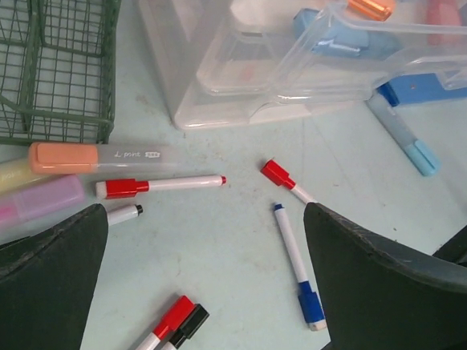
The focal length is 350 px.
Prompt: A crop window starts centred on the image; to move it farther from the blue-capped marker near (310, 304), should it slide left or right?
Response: left

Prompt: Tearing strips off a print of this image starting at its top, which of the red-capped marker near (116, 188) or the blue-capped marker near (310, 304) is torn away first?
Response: the red-capped marker

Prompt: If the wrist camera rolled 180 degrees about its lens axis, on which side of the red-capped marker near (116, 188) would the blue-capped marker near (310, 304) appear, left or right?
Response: left

